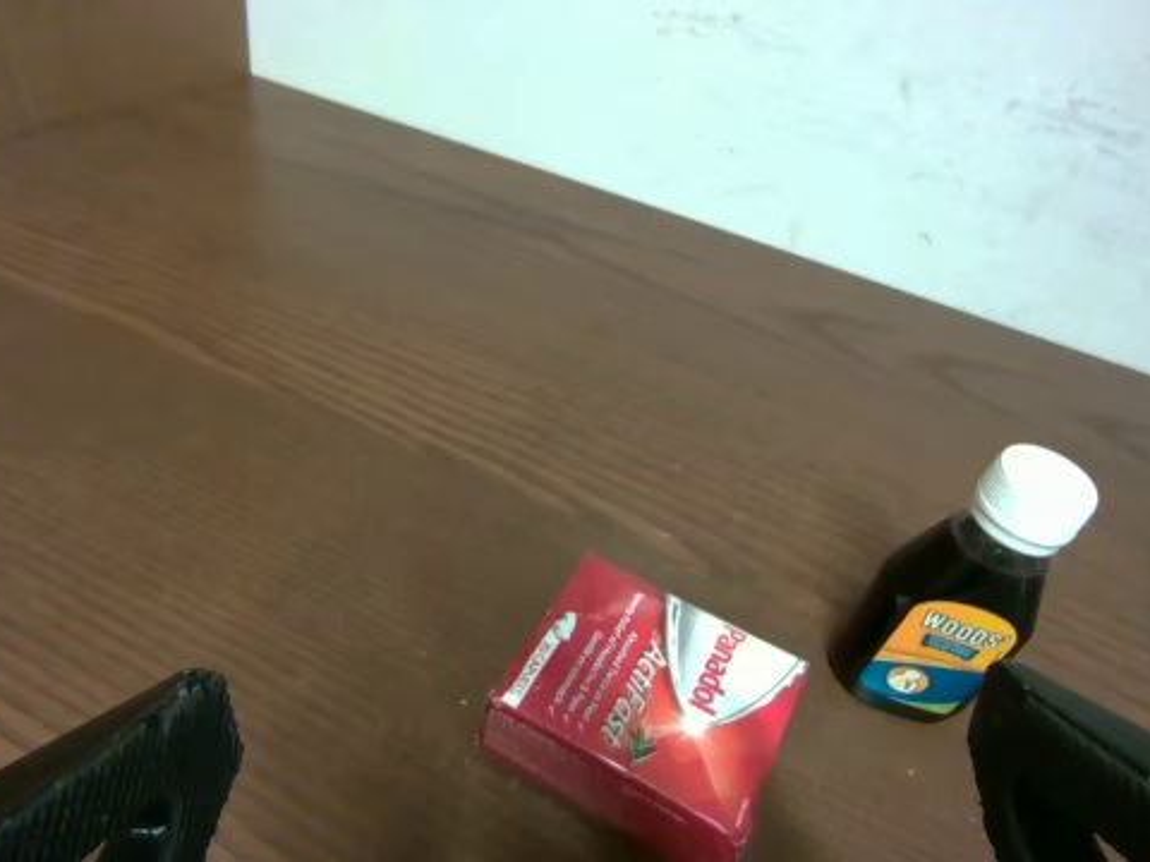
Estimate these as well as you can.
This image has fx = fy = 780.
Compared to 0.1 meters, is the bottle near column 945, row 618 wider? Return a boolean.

False

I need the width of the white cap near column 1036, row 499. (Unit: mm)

31 millimeters.

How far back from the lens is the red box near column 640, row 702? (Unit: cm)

24.1 centimeters.

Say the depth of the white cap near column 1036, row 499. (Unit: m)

0.231 meters.

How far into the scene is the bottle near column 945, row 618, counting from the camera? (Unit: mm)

259 millimeters.

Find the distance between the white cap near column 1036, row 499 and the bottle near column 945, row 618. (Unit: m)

0.053 meters.

